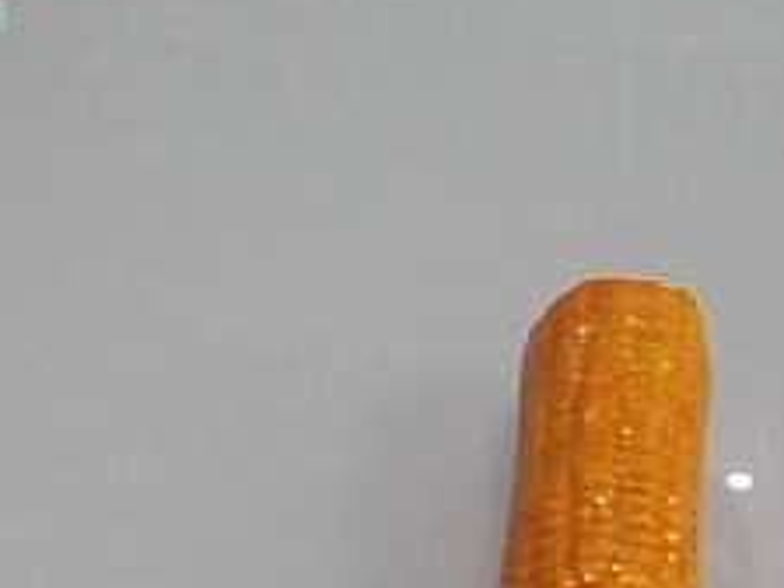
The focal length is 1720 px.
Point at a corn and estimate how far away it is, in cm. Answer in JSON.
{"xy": [610, 502], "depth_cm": 33.7}
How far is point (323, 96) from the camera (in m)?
0.59
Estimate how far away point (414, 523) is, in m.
0.40
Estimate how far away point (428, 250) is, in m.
0.50
